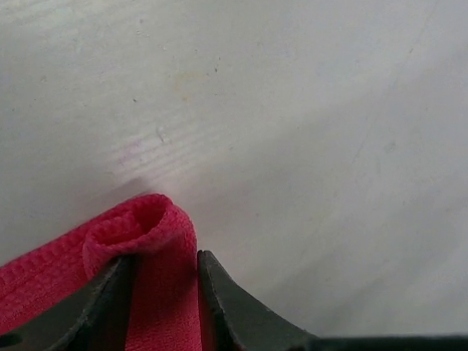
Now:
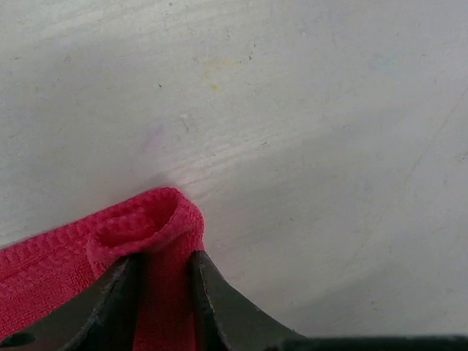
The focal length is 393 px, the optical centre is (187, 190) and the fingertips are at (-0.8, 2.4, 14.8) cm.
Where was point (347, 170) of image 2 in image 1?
[302, 166]
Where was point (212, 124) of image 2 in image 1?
[184, 134]
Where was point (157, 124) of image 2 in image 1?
[134, 137]
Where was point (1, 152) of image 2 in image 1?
out of view
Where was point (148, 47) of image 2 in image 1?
[122, 64]
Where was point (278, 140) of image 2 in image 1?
[243, 144]
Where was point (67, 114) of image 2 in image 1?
[46, 134]
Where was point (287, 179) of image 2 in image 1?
[252, 178]
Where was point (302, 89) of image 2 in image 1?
[262, 96]
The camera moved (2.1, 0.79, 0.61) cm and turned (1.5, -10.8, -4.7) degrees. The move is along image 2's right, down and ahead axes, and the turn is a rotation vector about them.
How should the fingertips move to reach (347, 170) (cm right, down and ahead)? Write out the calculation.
In image 1: (302, 166)
Lens distortion: small
Without the rotation = (302, 166) rotated by (-1.5, 10.8, 4.7) degrees = (389, 188)
Disparity in x = 389 - 347 = 42 px
Pixels from centre = 389 - 187 = 202 px
Depth = (focal length * move right - pixels from centre * move ahead) / disparity = (393 * 2.1 - 202 * 0.61) / 42 = (825.3 - 123.22) / 42 = 702.08 / 42 = 16.7 cm
Right of the camera = (x - centre x) * depth / focal length = (347 - 187) * 16.7 / 393 = 6.8 cm
Down from the camera = (y - centre y) * depth / focal length = (170 - 190) * 16.7 / 393 = -0.8 cm
From the fingertips = (right, down, depth) - fingertips = (6.8, -0.8, 16.7) - (-0.8, 2.4, 14.8) = (7.6, -3.2, 1.9) cm
Is that point where the fingertips would close? no
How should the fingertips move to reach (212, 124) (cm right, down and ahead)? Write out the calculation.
In image 1: (184, 134)
Lens distortion: small
Without the rotation = (184, 134) rotated by (-1.5, 10.8, 4.7) degrees = (263, 147)
Disparity in x = 263 - 212 = 51 px
Pixels from centre = 263 - 187 = 76 px
Depth = (focal length * move right - pixels from centre * move ahead) / disparity = (393 * 2.1 - 76 * 0.61) / 51 = (825.3 - 46.36) / 51 = 778.94 / 51 = 15.3 cm
Right of the camera = (x - centre x) * depth / focal length = (212 - 187) * 15.3 / 393 = 1.0 cm
Down from the camera = (y - centre y) * depth / focal length = (124 - 190) * 15.3 / 393 = -2.6 cm
From the fingertips = (right, down, depth) - fingertips = (1.0, -2.6, 15.3) - (-0.8, 2.4, 14.8) = (1.8, -5.0, 0.5) cm
Is that point where the fingertips would close? no
